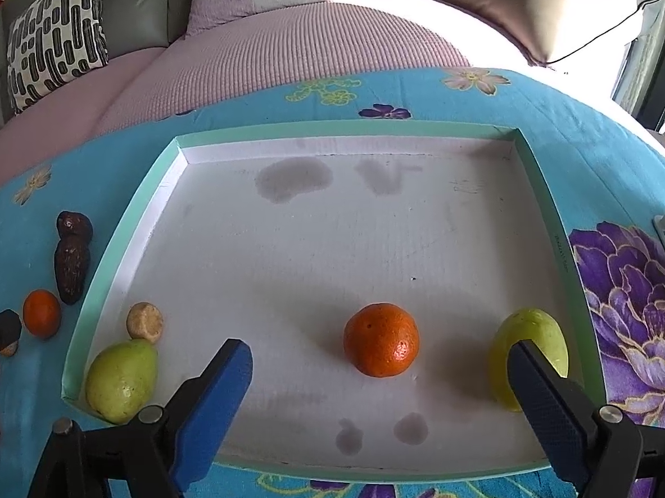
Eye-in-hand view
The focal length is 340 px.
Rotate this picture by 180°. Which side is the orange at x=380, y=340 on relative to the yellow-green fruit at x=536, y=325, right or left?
right

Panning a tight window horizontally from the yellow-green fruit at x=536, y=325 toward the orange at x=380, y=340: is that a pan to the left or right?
left

